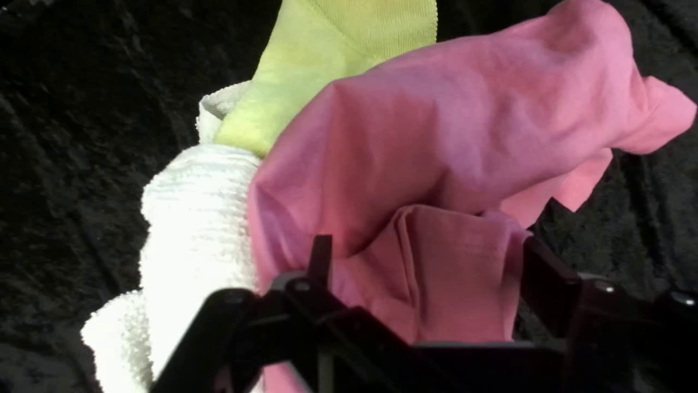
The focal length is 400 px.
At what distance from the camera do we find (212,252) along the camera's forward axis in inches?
6.23

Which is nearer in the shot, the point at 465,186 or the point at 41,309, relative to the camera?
the point at 465,186

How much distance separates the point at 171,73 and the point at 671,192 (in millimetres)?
378

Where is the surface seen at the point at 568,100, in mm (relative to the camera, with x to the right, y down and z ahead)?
(96, -43, 177)

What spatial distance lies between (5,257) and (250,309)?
13.67 inches

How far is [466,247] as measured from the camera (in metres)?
0.16

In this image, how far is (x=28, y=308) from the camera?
1.128 feet

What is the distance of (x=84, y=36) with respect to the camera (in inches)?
11.59

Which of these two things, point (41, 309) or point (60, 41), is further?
point (41, 309)

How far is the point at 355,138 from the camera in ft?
0.56

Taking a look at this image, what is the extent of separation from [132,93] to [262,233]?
0.707ft

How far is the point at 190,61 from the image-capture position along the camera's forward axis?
11.58 inches

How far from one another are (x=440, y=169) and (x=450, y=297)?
54 millimetres

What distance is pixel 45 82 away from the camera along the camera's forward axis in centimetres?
30.2

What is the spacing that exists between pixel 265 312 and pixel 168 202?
0.271 feet

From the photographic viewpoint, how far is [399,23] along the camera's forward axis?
0.27 m

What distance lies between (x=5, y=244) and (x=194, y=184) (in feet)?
0.91

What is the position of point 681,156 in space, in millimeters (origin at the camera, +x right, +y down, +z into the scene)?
(237, -31, 288)

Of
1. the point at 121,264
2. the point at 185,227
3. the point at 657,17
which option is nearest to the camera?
the point at 185,227

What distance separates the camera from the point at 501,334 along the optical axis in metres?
0.16

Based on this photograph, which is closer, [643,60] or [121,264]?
[643,60]

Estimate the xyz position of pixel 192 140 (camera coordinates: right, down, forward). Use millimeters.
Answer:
(-121, -45, 306)

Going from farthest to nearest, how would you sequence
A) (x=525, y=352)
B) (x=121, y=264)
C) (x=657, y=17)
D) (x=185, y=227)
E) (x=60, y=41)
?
(x=121, y=264)
(x=60, y=41)
(x=657, y=17)
(x=185, y=227)
(x=525, y=352)
